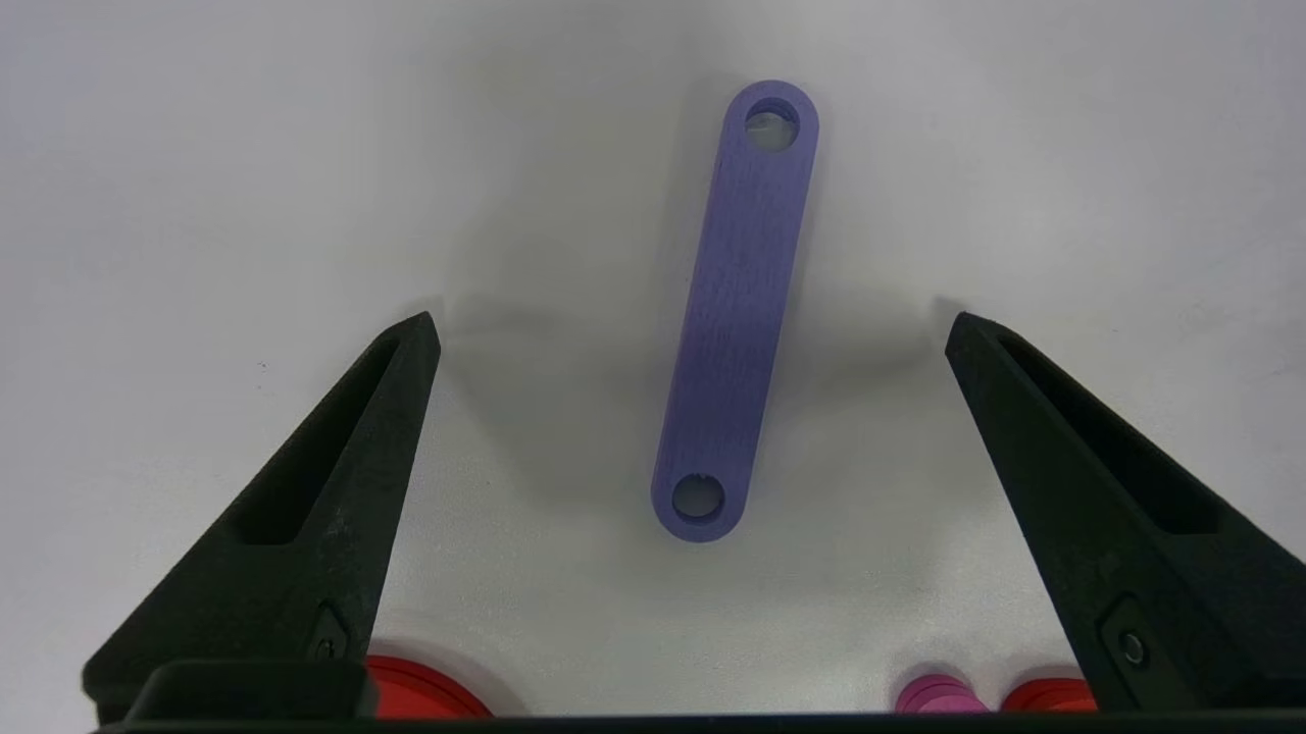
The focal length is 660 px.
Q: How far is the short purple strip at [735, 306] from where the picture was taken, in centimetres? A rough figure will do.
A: ~12 centimetres
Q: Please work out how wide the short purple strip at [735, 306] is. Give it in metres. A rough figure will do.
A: ~0.02 metres
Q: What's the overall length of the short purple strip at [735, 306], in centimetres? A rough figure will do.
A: ~9 centimetres
